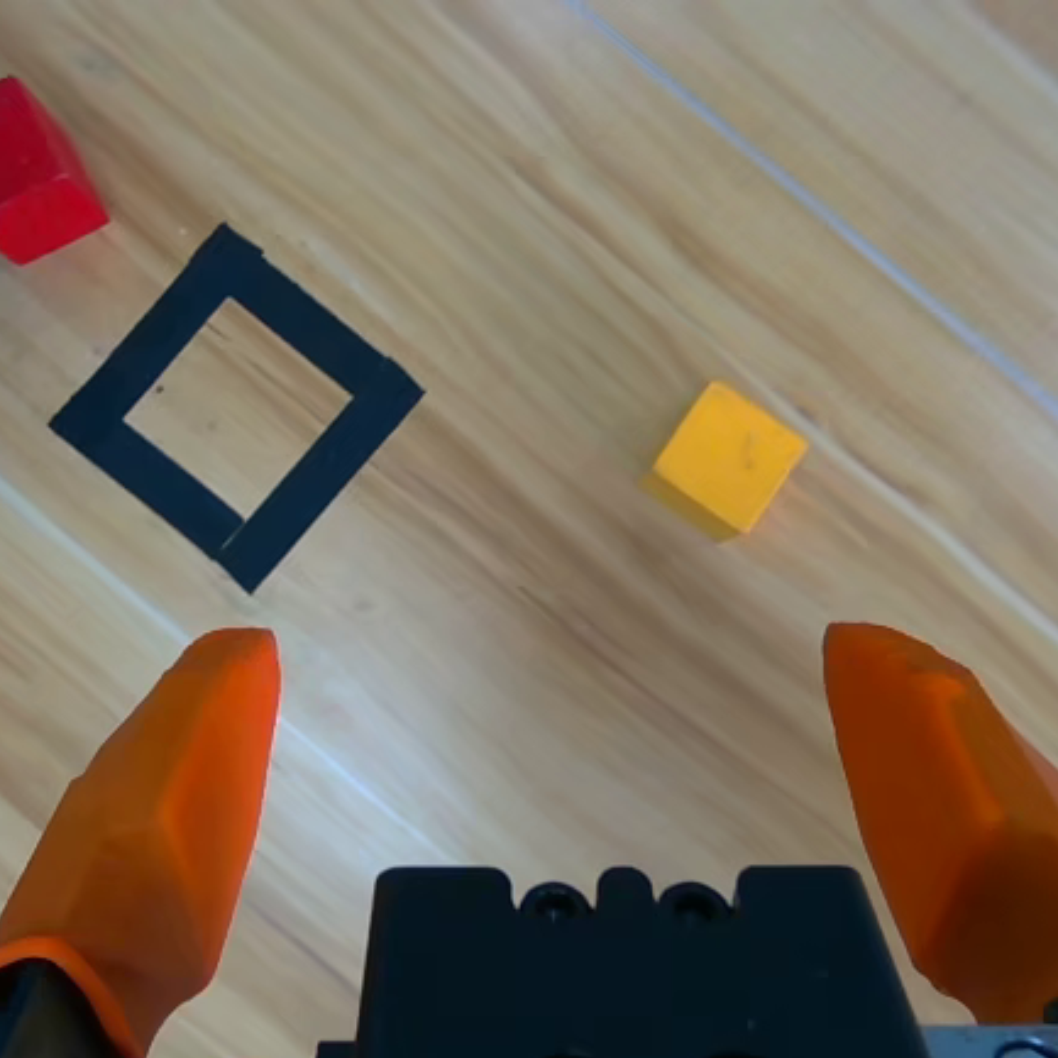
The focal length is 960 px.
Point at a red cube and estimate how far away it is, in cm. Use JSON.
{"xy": [13, 169], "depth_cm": 32.5}
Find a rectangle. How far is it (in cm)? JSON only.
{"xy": [235, 409], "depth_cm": 36.6}
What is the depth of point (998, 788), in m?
0.105
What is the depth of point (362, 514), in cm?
36.6
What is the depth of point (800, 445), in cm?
33.2
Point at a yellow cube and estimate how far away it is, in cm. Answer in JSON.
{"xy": [731, 455], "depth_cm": 33.1}
